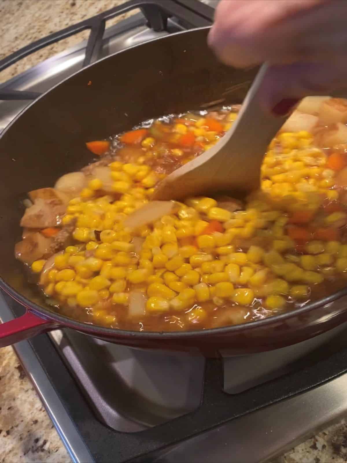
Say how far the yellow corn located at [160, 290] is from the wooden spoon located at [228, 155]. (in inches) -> 3.5
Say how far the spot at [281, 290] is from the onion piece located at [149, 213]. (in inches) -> 3.9
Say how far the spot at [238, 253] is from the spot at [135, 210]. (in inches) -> 3.0
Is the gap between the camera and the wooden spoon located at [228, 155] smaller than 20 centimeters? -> No
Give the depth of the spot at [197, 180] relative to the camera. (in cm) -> 40.8
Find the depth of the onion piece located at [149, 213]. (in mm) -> 417
